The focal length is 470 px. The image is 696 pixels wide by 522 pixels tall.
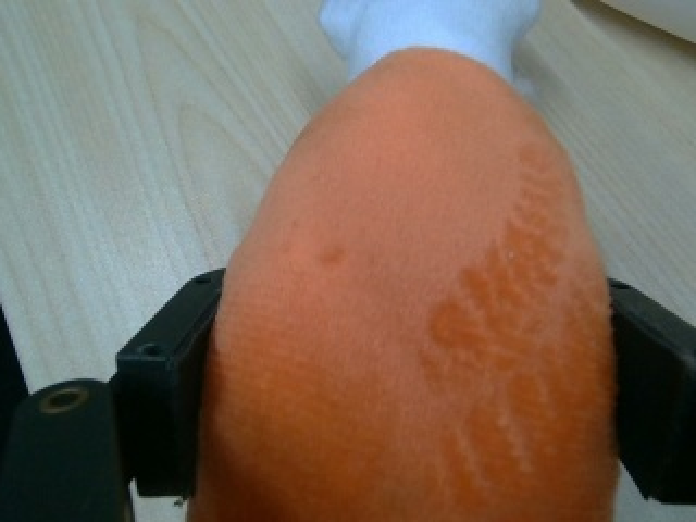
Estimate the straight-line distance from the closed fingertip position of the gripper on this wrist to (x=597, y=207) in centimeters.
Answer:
5.9

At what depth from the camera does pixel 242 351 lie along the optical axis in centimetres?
6.7

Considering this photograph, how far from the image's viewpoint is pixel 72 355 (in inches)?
4.84

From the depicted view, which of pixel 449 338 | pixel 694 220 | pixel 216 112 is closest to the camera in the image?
pixel 449 338

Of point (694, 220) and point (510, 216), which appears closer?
point (510, 216)

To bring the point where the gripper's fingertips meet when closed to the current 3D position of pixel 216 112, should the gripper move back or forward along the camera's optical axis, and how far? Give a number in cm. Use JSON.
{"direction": "forward", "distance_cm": 2.9}

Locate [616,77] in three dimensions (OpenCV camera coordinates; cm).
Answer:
(7.7, -5.3, 13.3)

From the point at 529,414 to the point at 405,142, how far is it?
0.04 m

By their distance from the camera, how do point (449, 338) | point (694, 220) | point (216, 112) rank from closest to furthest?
1. point (449, 338)
2. point (694, 220)
3. point (216, 112)

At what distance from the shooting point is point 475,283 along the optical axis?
0.06 meters

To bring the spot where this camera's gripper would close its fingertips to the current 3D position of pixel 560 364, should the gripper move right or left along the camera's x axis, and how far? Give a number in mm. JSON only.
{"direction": "right", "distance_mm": 19}

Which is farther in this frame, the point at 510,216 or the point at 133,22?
the point at 133,22

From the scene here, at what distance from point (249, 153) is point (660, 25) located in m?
0.12

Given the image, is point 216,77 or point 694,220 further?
point 216,77

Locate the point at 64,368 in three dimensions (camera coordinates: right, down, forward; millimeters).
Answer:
(-73, 28, 122)

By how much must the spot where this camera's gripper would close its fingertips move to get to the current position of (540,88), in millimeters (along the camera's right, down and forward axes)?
(44, -56, 22)

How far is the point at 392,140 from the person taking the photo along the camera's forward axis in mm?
71

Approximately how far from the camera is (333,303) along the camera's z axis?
64mm

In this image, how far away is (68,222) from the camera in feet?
0.44

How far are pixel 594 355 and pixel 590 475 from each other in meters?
0.02

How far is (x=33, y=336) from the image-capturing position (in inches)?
4.94

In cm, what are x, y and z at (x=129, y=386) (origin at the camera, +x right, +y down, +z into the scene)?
(-3.0, 1.7, 6.6)

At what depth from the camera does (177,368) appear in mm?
66

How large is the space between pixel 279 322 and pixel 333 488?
0.072 feet

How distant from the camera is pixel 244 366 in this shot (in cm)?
6.6

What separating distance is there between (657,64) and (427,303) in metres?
0.12

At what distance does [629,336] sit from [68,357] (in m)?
0.13
